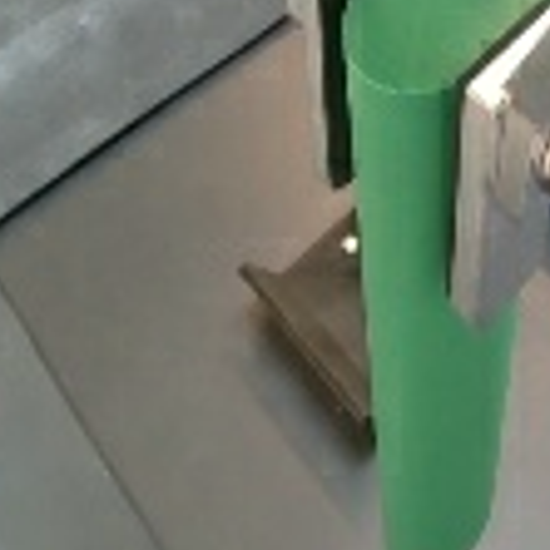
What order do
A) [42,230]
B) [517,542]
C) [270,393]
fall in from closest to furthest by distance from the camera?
[517,542], [270,393], [42,230]

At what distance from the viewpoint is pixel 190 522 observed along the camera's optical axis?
0.465 metres

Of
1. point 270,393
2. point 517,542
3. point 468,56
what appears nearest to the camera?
point 468,56

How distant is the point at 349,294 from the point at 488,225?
0.399 metres

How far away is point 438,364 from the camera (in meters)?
0.160

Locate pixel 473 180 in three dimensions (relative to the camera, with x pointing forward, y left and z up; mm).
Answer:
(119, -31, 11)

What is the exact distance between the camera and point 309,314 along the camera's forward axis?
50.9 cm

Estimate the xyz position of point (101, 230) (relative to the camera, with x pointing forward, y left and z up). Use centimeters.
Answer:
(59.0, 12.4, 2.3)

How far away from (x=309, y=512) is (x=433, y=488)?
10.70 inches

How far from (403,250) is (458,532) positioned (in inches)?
3.75

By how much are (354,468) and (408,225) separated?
1.133 ft

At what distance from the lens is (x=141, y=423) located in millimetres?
504

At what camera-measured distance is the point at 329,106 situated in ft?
0.472

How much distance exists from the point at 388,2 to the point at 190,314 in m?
0.424

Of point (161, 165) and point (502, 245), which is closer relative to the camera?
point (502, 245)

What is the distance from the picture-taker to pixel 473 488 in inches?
7.77

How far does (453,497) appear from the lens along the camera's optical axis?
196 millimetres

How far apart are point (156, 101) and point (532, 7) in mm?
541

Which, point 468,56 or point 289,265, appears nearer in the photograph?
point 468,56

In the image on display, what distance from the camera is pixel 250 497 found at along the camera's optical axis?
46.6 cm

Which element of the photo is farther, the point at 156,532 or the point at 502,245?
the point at 156,532

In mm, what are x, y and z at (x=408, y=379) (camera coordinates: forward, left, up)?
(164, -29, -17)

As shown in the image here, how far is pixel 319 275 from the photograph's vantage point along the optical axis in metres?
0.533
